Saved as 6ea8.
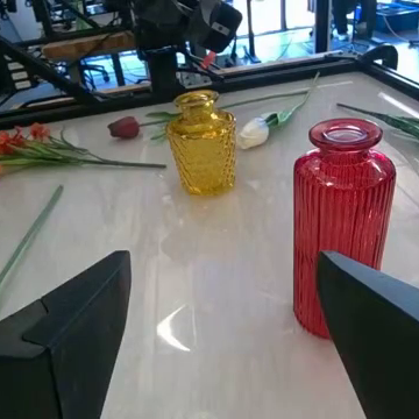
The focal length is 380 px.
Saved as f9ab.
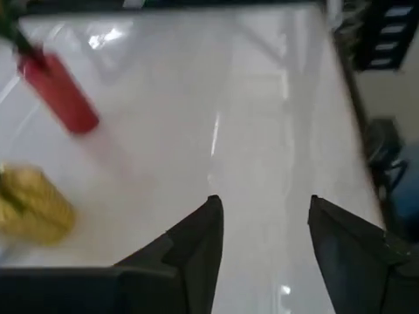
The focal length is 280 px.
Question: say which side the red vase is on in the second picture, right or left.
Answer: Left.

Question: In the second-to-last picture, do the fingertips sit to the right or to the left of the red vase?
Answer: Left.

